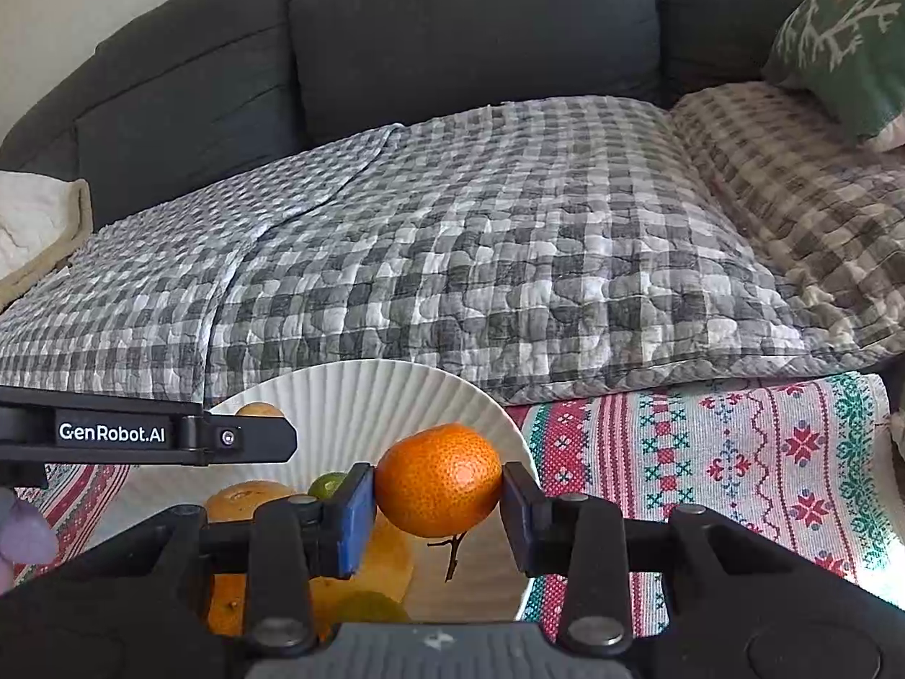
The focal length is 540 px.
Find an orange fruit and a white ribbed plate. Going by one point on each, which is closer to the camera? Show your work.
Orange fruit: at (439, 480), depth ≈ 12.9 cm
White ribbed plate: at (354, 409), depth ≈ 25.6 cm
Comparison: 12.9 < 25.6
Closer to the camera: orange fruit
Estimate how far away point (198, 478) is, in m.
0.248
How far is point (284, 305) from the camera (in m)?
0.337
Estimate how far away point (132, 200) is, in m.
0.901
